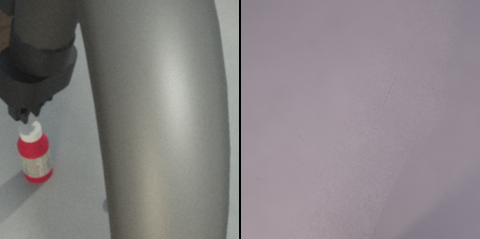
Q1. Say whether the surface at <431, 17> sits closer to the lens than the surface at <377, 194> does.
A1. No

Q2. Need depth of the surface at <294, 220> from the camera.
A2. 26.1 cm

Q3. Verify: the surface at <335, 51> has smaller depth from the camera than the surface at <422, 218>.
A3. No

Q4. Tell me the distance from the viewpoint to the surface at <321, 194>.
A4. 26.4 cm

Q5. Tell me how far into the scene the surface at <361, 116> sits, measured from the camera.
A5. 28.1 cm

